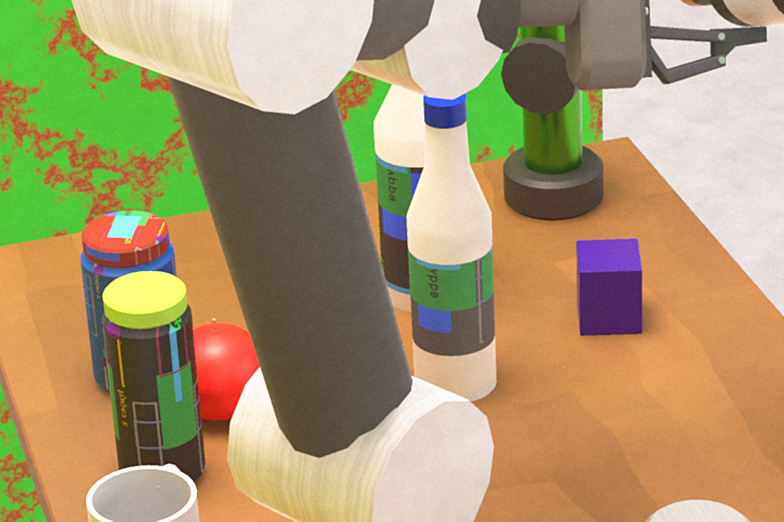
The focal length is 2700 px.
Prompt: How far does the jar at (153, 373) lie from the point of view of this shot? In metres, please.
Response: 1.8m

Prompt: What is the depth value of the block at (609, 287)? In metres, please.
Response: 2.0m

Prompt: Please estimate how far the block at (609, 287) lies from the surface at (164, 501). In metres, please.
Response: 0.4m

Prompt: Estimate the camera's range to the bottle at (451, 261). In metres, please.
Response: 1.9m

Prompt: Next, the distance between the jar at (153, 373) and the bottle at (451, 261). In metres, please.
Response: 0.2m

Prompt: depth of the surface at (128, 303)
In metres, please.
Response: 1.8m

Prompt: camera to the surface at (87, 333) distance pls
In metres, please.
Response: 2.1m

